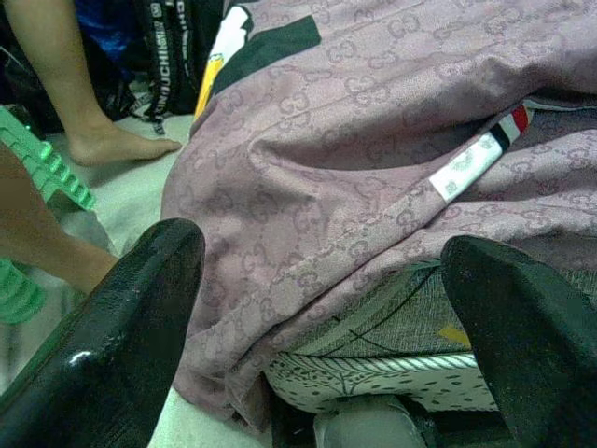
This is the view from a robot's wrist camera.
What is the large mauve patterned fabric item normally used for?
Covering someone for warmth
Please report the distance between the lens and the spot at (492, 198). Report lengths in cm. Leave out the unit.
17.5
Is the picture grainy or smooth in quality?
Grainy
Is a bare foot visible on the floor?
Yes
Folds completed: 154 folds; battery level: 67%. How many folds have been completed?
154 folds have been completed.
